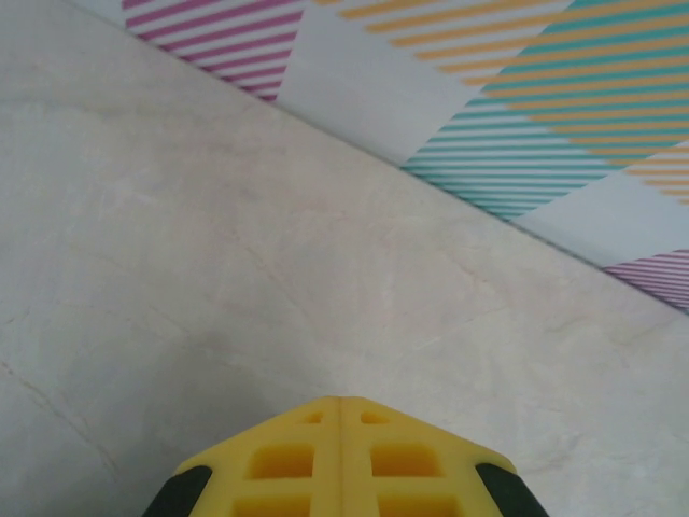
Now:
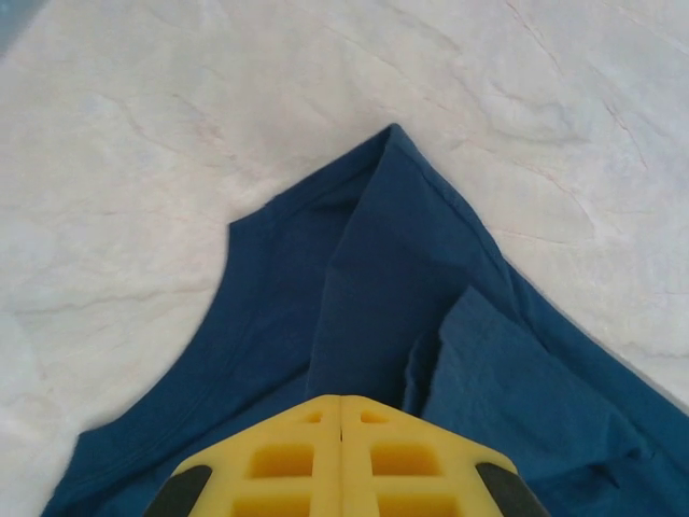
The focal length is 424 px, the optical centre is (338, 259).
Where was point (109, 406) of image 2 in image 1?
out of view
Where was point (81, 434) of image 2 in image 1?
out of view
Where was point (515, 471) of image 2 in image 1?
on the gripper
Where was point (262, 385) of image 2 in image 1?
out of view
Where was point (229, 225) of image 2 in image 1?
out of view
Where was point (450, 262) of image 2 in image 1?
out of view
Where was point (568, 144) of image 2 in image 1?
out of view
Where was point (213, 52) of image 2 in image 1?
out of view
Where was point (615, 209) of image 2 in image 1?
out of view
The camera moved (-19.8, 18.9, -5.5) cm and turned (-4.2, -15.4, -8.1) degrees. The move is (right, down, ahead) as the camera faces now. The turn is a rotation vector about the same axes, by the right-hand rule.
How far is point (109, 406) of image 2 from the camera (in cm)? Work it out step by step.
Match in image 1: out of view, so can't triangulate
Depth by eye: about 22.8 cm
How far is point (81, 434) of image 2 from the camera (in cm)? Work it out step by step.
Match in image 1: out of view, so can't triangulate
Depth by eye: about 22.3 cm
